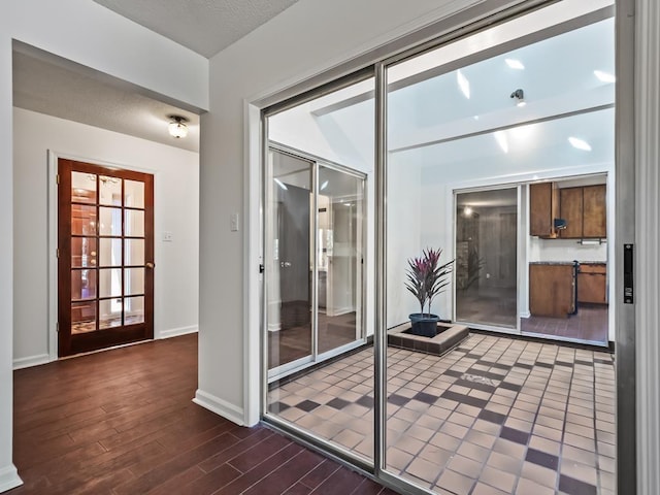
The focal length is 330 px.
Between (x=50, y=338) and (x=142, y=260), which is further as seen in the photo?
(x=142, y=260)

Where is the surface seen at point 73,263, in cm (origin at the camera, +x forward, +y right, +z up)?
(358, -274, -17)

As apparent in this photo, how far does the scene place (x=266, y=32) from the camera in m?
2.10

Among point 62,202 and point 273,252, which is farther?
point 62,202

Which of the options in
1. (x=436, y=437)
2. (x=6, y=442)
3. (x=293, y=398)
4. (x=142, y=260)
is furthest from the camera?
(x=142, y=260)

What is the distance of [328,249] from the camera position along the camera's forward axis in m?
3.43

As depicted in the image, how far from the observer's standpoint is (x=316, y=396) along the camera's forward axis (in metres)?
2.56

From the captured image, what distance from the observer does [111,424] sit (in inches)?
86.2

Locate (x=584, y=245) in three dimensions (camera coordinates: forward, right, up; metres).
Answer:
(2.47, 1.88, 0.01)

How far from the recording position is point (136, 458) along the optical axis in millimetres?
1833

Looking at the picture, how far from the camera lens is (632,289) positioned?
3.56 feet

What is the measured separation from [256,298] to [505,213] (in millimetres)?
3425

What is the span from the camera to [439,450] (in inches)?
76.2

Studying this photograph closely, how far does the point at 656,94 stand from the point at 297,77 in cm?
159

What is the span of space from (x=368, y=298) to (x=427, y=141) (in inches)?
70.5

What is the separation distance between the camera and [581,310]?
2.42 metres

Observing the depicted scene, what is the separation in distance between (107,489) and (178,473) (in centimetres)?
31

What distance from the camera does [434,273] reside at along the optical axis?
12.2 feet

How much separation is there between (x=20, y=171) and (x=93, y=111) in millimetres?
900

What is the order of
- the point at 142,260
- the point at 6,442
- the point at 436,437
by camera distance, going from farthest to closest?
1. the point at 142,260
2. the point at 436,437
3. the point at 6,442

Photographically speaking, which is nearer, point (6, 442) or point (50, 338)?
point (6, 442)

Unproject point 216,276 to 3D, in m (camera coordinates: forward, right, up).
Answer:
(2.41, -0.82, -0.21)

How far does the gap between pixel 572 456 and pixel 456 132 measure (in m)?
2.91
